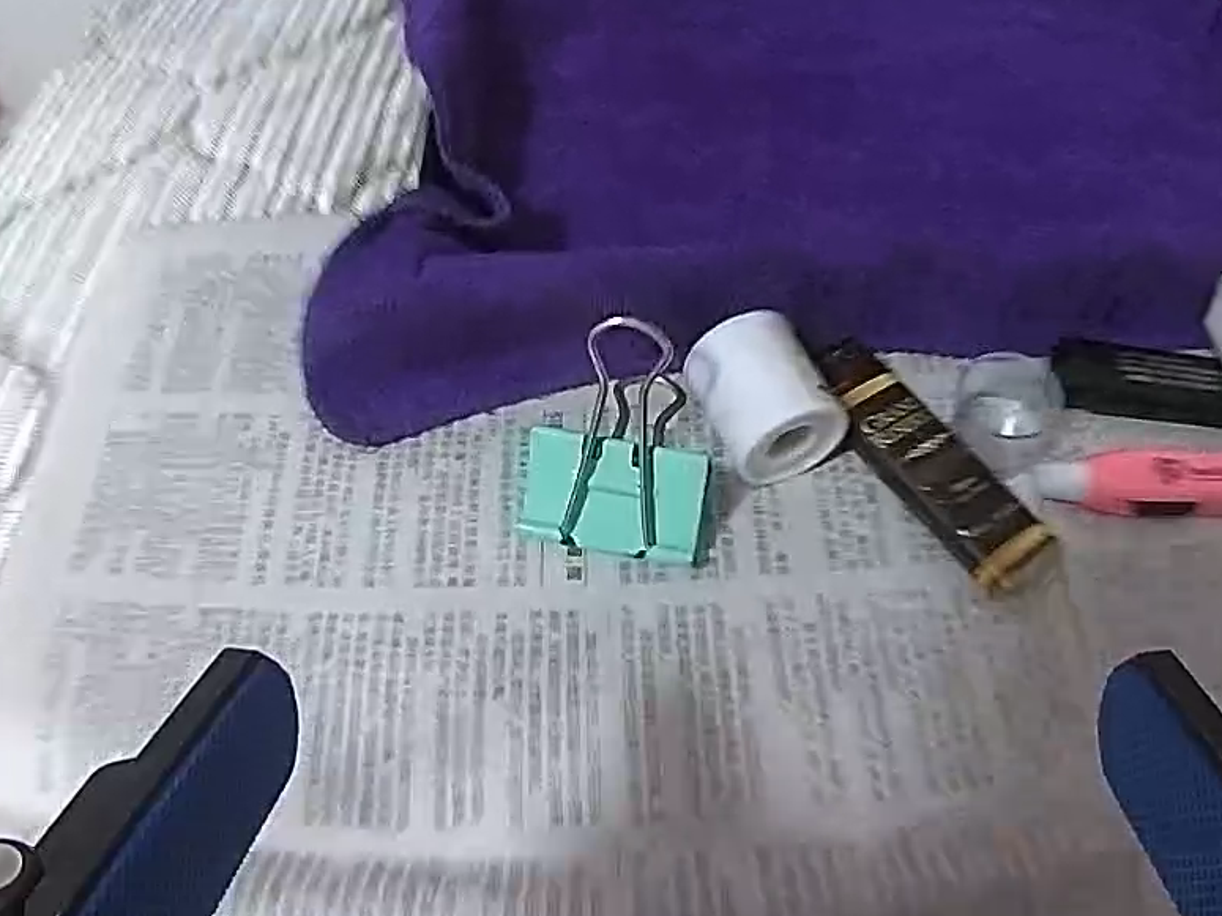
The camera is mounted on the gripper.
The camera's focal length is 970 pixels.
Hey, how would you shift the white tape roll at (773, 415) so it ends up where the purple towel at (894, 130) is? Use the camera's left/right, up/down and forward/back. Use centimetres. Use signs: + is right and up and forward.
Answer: 5.0, 9.4, 10.1
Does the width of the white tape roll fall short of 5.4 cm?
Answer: Yep
